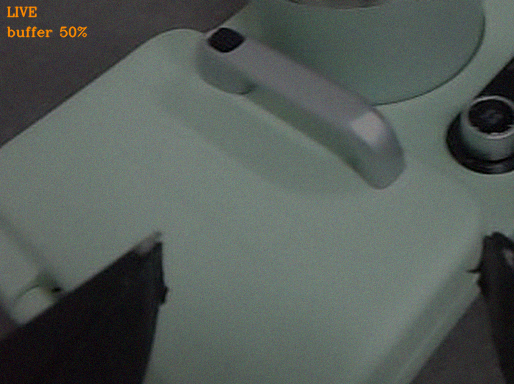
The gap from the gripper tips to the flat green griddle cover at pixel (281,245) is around 21.9 centimetres.
